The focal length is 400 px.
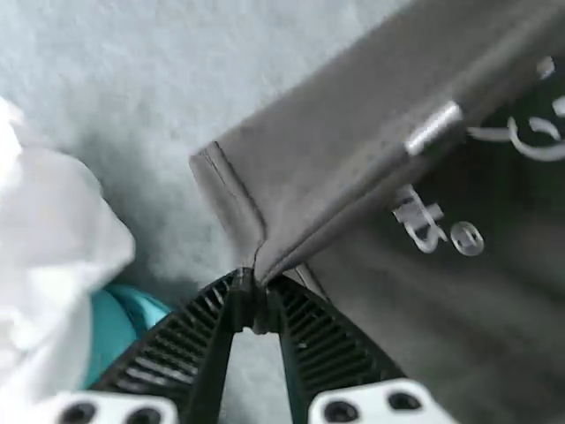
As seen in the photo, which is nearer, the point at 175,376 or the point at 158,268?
the point at 175,376

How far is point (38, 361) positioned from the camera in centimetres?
16.2

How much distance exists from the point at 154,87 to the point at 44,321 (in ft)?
0.443

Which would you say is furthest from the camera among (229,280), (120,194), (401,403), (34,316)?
(120,194)

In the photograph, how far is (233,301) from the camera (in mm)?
114

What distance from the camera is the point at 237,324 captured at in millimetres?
116

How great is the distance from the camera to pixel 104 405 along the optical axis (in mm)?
72

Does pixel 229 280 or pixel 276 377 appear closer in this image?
pixel 229 280

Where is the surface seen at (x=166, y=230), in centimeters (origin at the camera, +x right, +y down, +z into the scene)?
(-5.9, 1.2, 22.1)

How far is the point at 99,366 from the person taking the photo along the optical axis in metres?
0.187

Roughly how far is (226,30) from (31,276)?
0.516ft

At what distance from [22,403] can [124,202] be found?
10.9cm

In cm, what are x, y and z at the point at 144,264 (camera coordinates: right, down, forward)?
(-7.2, 3.1, 22.3)

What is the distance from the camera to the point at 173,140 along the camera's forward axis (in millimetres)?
225

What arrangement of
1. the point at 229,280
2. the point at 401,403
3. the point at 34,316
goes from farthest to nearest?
the point at 34,316 → the point at 229,280 → the point at 401,403

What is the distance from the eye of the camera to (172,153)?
224 millimetres

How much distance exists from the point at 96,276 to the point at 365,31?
0.177 m

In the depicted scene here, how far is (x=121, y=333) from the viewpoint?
198 millimetres

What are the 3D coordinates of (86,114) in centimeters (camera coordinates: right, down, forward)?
(-11.2, -5.6, 24.2)

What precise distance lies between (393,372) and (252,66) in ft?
0.575

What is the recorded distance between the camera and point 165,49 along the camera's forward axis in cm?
23.1

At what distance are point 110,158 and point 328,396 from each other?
20.2 centimetres
